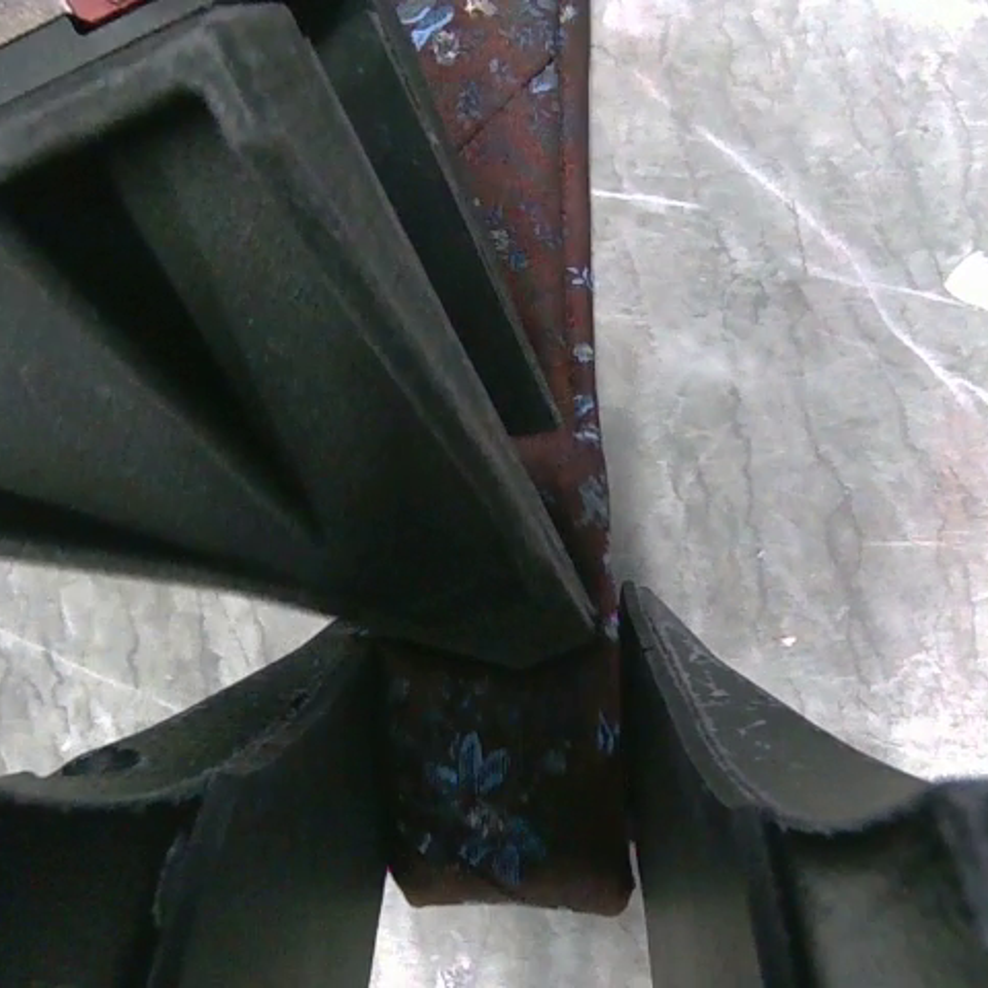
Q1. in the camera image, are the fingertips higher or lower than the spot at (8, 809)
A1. Higher

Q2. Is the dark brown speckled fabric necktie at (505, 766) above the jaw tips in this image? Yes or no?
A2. No

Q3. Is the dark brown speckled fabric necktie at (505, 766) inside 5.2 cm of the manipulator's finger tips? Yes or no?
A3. Yes

